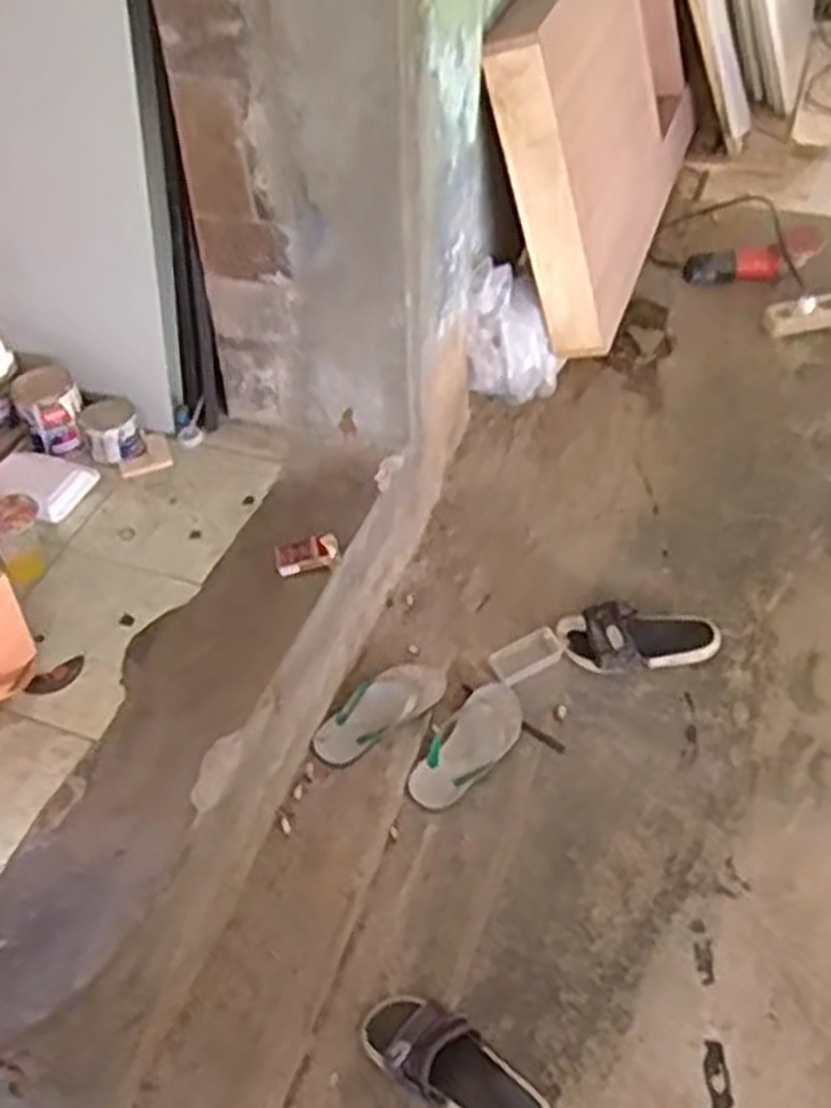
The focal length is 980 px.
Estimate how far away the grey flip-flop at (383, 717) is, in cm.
162.5
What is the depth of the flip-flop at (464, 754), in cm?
160.6
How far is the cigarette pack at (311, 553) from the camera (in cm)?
149.3
